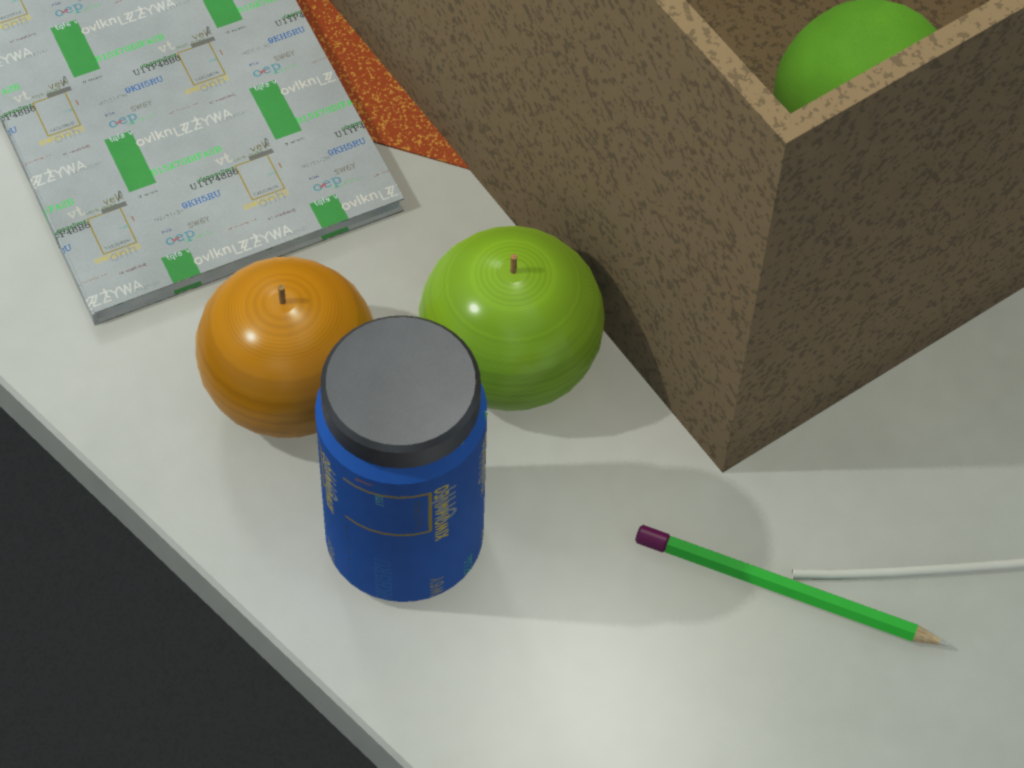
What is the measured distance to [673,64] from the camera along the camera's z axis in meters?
0.879

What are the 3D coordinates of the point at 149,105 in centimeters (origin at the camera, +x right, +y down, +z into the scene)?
(-15.5, -11.9, 110.1)

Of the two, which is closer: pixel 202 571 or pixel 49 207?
pixel 202 571

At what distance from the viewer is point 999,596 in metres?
1.000

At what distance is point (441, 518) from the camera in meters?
0.936

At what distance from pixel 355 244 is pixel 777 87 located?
187mm

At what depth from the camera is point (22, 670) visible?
1718 mm

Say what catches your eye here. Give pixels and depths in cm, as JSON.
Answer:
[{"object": "jar", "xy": [402, 457], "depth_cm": 89.5}]

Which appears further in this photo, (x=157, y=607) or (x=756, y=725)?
(x=157, y=607)

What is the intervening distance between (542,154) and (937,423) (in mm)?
193

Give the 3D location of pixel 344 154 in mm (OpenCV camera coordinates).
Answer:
(-71, -97, 1090)

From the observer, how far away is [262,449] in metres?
1.026

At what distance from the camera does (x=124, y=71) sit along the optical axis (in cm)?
111.0

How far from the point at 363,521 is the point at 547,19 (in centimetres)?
19.7

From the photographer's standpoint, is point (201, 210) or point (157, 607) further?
point (157, 607)

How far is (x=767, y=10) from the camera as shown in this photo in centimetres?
114.4

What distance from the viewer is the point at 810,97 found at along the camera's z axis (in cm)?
104.7

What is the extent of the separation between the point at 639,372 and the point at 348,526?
160mm
